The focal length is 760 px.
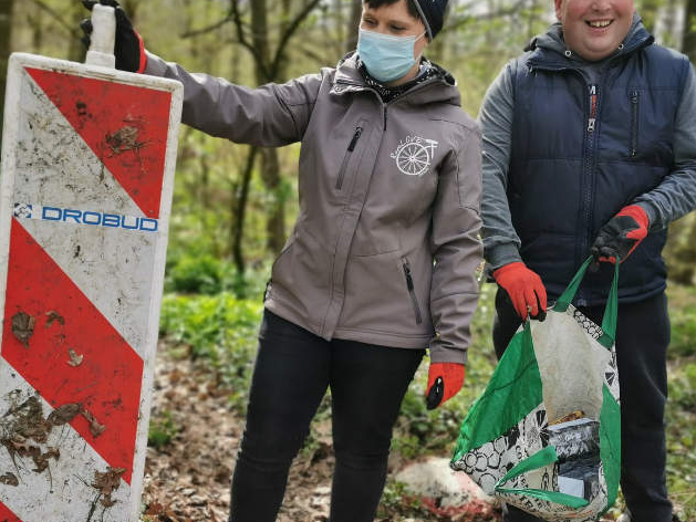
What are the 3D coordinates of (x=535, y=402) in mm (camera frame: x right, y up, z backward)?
(647, -488, -2630)

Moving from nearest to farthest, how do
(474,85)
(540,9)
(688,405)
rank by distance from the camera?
(688,405), (540,9), (474,85)

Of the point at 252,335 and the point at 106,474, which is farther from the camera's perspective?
the point at 252,335

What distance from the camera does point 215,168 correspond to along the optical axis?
8.31 m

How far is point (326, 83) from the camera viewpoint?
8.05ft

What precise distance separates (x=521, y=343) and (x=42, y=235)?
5.15 feet

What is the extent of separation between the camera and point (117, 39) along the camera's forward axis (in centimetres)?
198

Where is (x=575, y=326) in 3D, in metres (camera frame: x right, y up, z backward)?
(0.80, -0.23, -2.67)

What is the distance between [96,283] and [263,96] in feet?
2.57

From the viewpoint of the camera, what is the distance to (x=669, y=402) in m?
5.21

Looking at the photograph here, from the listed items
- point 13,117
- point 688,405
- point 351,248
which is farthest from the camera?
point 688,405

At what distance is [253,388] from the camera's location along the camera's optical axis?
247 cm

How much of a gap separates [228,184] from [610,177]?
5.84m

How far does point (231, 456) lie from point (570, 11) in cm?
271

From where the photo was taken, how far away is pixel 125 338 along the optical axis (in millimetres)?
1987

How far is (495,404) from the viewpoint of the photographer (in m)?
2.60

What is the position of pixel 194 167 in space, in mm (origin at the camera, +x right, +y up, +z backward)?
(-1758, 1070, -8759)

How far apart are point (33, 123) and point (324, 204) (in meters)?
0.85

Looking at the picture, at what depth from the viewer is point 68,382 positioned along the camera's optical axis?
1965mm

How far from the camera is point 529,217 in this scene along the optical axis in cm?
274

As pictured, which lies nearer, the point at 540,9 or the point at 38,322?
the point at 38,322

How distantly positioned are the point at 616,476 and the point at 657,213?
89 cm

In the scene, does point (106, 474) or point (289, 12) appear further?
point (289, 12)
